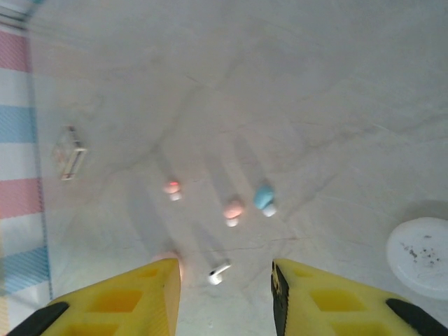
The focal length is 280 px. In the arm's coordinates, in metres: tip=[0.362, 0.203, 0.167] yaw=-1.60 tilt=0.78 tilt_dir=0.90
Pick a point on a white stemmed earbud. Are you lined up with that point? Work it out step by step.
White stemmed earbud: pixel (218, 274)
Going straight down, the gripper lands at: (347, 208)
Offset right in the picture: about -0.133 m
Offset up in the picture: about -0.085 m
Picture right, in the arm's axes = (cos(yaw), sin(yaw)) = (cos(-1.60), sin(-1.60)) = (-0.029, -1.000)
Picture up, in the arm's axes = (-sin(yaw), cos(yaw)) = (1.000, -0.029)
Move = offset right * picture right + offset up * picture up = -0.133 * (-0.029, -1.000) + (-0.085) * (1.000, -0.029) = (-0.081, 0.135) m
Goal = tip + move = (0.362, 0.203) + (-0.081, 0.135) = (0.281, 0.338) m
Length of the move = sqrt((-0.081)^2 + 0.135^2) = 0.157 m
Lined up (within 0.02 m)? 0.157 >= 0.02, so no
